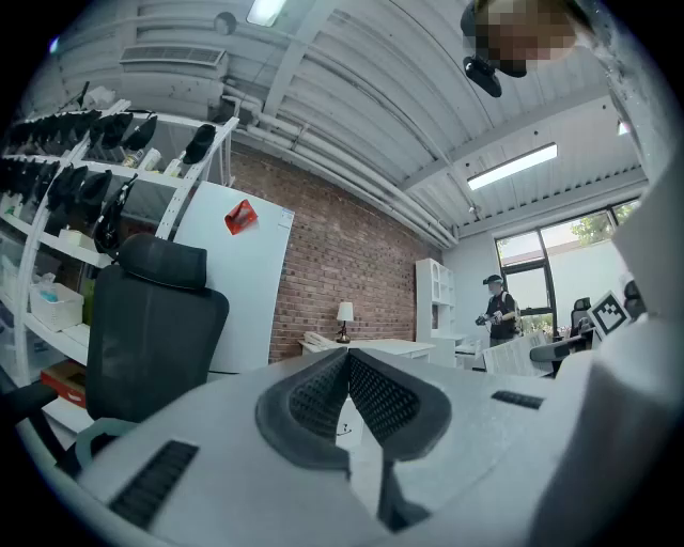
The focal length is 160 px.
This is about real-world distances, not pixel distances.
Straight-line distance, the spot at pixel (x=379, y=287) to the spot at pixel (x=251, y=177): 1.83m.
Measured from the camera, the closer of the spot at pixel (x=211, y=160) and the spot at pixel (x=296, y=172) is the spot at pixel (x=211, y=160).
Along the camera's viewing axis, the spot at pixel (x=251, y=177) is 1.26m out.
A straight line from the spot at pixel (x=347, y=361) to the spot at pixel (x=211, y=160) would be 1.05m long.
Judging by eye, the spot at pixel (x=401, y=393) is 0.06m from the camera.
